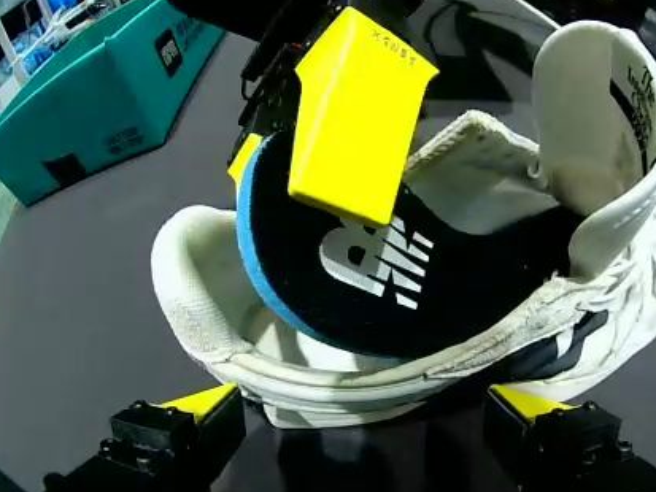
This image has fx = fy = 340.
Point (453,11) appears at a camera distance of 0.45 m.
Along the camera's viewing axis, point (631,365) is 0.14 m out.
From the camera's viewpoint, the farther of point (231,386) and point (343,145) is point (231,386).
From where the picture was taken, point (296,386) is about 0.09 m away.
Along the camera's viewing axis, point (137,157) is 0.33 m out.
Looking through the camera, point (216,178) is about 0.28 m away.
